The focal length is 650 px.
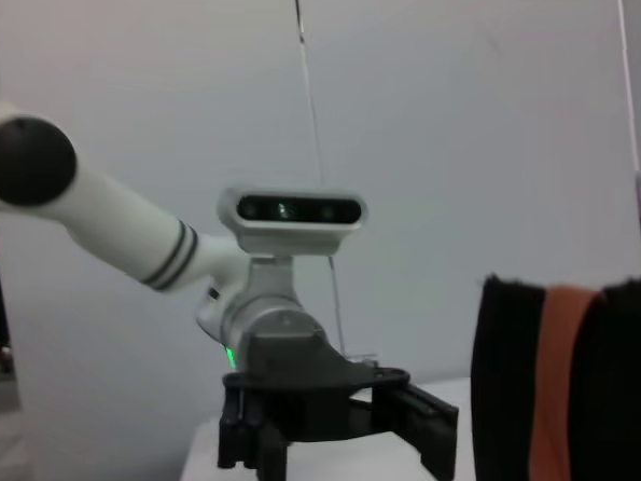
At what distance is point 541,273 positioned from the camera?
827mm

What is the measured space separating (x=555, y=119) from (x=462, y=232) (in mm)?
180

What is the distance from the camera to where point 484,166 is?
2.654 feet

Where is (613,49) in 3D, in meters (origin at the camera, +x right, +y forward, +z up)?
(0.361, 0.811, 0.236)

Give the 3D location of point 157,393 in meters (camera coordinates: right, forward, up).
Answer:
(-0.198, 0.800, -0.186)

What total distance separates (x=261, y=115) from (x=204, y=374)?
0.322 m

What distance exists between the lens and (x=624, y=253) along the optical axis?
32.85 inches

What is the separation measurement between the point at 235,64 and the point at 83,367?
406 mm

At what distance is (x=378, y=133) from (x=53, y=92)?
381 mm

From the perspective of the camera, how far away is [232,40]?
2.515 ft

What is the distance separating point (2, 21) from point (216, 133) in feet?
0.873

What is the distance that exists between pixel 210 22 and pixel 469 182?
36.4cm

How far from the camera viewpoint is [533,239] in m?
0.823

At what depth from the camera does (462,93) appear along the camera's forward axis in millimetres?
798

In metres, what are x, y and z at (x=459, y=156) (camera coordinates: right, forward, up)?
(0.171, 0.804, 0.103)

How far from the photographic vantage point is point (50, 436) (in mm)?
796

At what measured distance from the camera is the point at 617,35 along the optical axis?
810mm

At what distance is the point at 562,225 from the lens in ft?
2.707
